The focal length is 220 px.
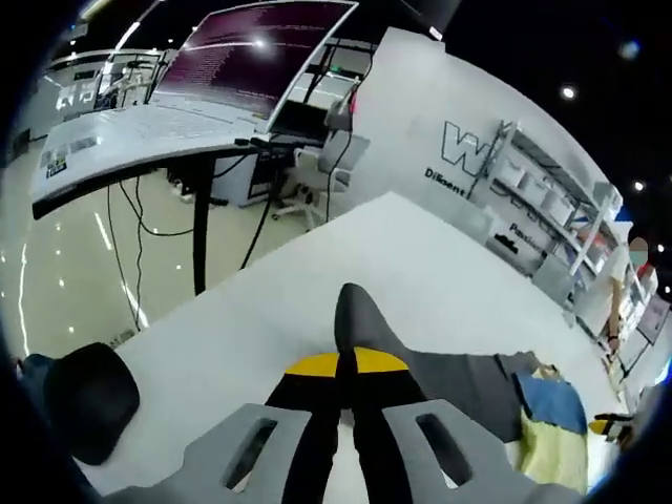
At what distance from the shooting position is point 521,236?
2140mm

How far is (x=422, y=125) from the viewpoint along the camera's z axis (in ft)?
7.06

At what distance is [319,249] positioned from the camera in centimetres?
33.3

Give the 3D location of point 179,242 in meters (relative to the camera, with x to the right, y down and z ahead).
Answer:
(-1.146, -0.068, 1.271)

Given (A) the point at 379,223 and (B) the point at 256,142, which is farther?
(A) the point at 379,223

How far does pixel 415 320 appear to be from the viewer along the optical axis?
0.889 ft

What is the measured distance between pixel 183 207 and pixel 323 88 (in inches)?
104.70

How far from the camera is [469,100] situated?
1837 millimetres

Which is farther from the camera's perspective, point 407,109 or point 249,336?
point 407,109

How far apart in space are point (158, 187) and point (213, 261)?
1.36 m

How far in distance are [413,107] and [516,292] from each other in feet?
7.74

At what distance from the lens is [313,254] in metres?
0.31

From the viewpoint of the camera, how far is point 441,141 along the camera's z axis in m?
2.16

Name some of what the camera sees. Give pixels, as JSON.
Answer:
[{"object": "grey sleeve", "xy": [368, 326]}]

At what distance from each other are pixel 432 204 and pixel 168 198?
216.5cm

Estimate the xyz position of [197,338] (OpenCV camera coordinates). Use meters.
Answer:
(-0.115, 0.070, 0.142)

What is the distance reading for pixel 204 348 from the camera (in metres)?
0.14

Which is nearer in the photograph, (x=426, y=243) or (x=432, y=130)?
(x=426, y=243)
